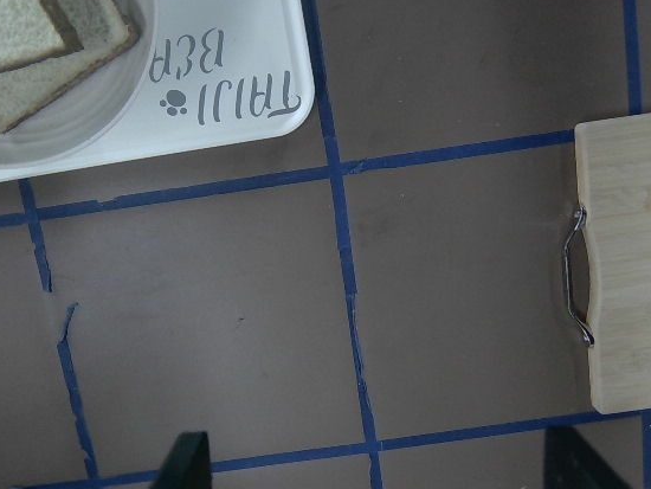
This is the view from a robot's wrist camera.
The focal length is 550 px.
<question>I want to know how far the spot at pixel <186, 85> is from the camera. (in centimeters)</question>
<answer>Roughly 41.8 centimeters.</answer>
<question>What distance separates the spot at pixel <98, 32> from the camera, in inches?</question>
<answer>15.5 inches.</answer>
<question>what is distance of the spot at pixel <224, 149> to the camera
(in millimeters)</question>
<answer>Somewhere near 428 millimeters.</answer>
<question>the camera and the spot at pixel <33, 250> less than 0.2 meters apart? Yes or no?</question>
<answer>no</answer>
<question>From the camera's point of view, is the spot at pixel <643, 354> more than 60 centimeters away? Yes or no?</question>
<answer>no</answer>
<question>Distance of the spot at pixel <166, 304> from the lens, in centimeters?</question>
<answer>Around 44.8 centimeters.</answer>
